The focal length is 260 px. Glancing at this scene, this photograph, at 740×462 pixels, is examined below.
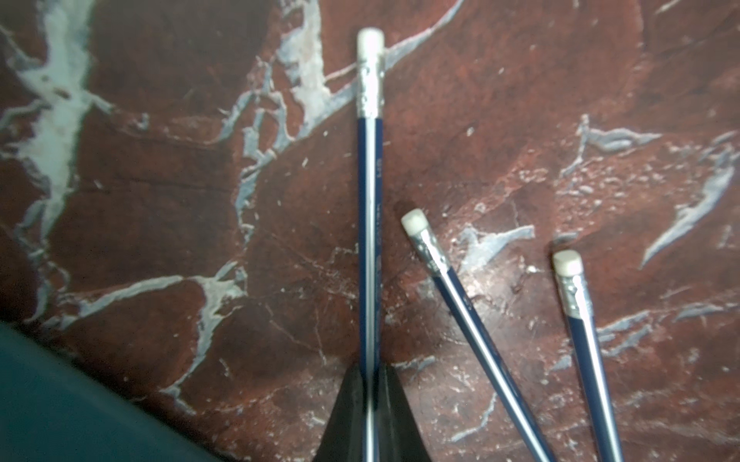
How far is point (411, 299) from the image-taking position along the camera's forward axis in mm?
89

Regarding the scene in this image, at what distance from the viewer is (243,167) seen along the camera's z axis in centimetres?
8.1

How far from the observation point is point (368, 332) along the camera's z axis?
0.283 ft

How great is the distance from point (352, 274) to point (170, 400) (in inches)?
3.56

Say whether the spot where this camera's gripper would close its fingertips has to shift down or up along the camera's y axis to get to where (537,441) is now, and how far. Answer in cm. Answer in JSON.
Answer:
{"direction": "down", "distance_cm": 2.4}

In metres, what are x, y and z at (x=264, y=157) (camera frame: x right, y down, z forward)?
(-0.032, -0.021, 0.080)

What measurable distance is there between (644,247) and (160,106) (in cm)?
15.5

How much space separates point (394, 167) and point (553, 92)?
0.159ft

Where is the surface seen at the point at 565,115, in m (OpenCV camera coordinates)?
(0.056, -0.031, 0.074)

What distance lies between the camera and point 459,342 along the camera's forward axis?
9.2 centimetres

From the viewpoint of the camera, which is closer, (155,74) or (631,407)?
(155,74)

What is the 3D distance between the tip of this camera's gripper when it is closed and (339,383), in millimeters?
13

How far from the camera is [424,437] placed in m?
0.10

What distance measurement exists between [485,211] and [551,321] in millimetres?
45

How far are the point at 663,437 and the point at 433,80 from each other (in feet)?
0.49

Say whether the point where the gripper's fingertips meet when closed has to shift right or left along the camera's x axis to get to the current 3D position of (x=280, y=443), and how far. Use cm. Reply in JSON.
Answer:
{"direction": "left", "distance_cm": 3.7}

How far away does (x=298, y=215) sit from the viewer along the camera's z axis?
0.08 metres

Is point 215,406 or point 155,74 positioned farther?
point 215,406

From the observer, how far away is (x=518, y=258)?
0.08 metres

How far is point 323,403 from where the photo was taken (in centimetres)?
10.1

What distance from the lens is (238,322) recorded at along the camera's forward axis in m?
0.09

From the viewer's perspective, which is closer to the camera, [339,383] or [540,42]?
[540,42]

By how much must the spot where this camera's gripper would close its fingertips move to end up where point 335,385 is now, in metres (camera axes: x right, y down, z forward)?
(-0.013, 0.005, 0.003)

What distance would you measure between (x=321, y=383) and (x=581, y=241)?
0.10 m

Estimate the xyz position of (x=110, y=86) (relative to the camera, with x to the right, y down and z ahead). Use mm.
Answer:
(-77, -40, 76)
